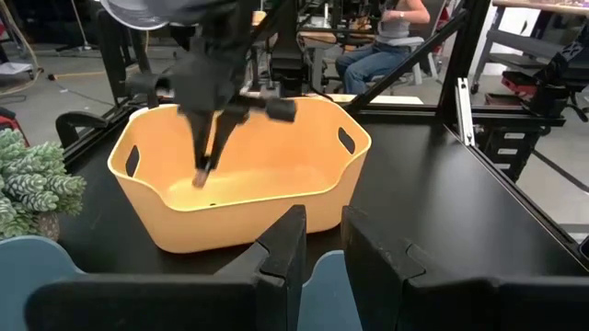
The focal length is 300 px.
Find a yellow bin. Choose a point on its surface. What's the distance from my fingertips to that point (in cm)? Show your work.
Where the fingertips would meet: pixel (324, 221), depth ≈ 11.0 cm
Yellow bin: pixel (291, 164), depth ≈ 52.1 cm
Forward = object depth - fingertip depth = 52.1 - 11.0 = 41.1 cm
Right of the fingertips ≈ -2.0 cm
Down from the fingertips ≈ -2.8 cm
Distance = √(forward² + right² + down²) = √(41.1² + (-2.0)² + (-2.8)²) = 41.2 cm
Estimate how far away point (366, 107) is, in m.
0.770
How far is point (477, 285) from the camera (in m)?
0.039
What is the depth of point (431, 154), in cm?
59.1
